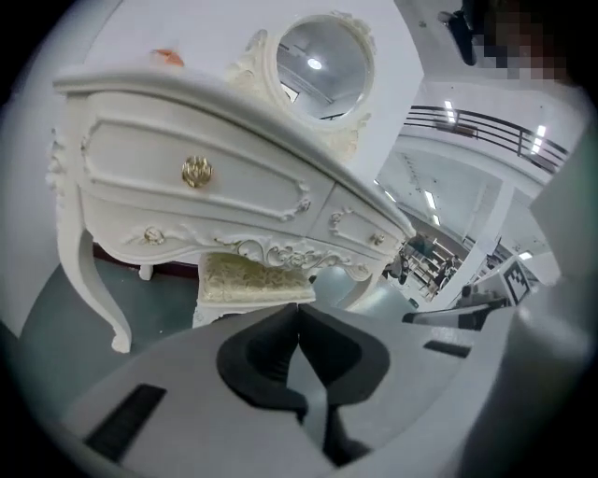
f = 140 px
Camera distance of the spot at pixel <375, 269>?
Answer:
19.6 inches
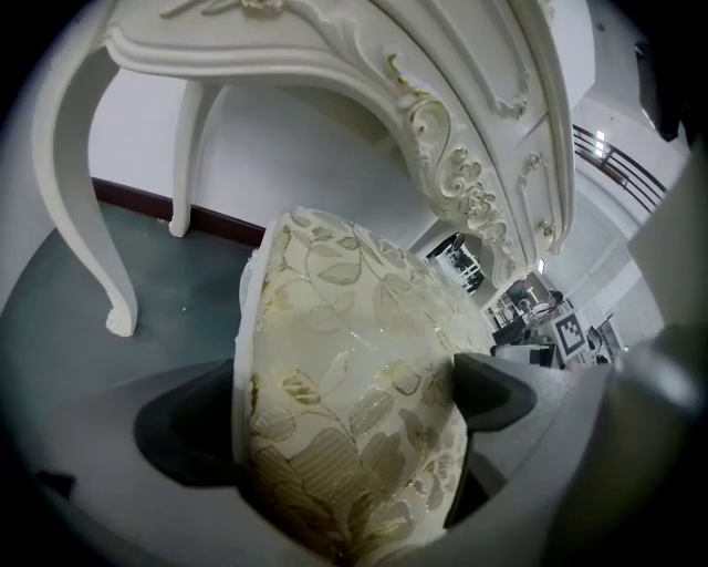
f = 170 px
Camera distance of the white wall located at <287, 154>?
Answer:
14.4 inches
